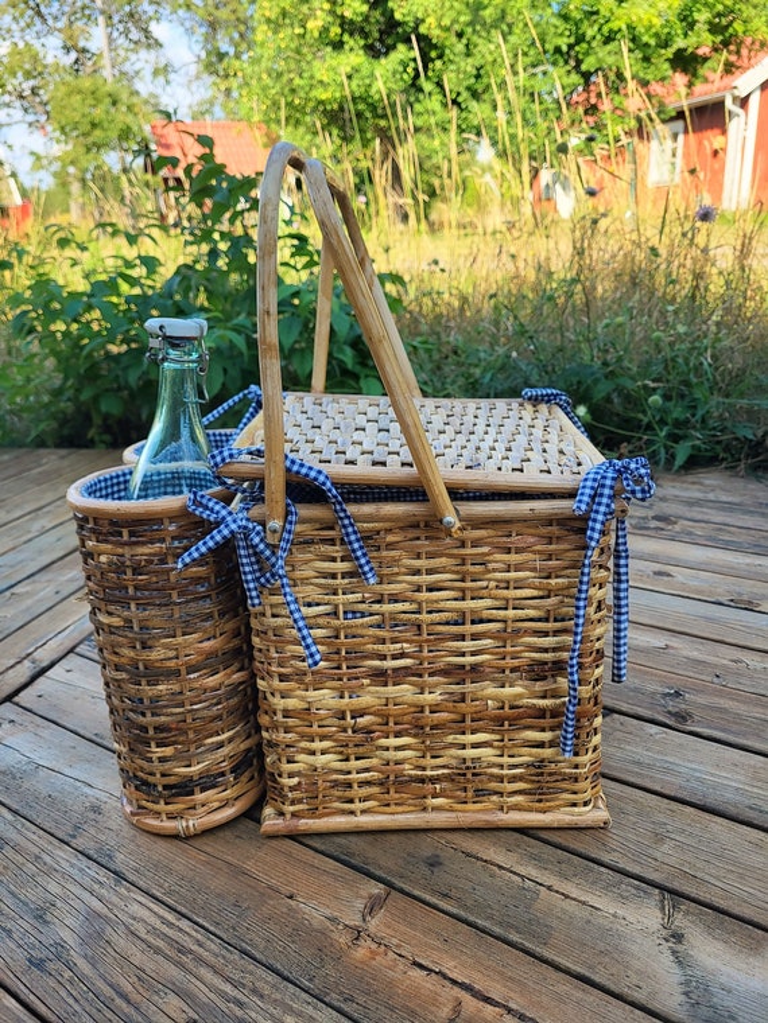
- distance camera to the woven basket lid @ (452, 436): 77.8 centimeters
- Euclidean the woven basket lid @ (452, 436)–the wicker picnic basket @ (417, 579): 12.0 centimeters
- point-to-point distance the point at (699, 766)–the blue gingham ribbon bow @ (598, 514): 28.1 centimeters
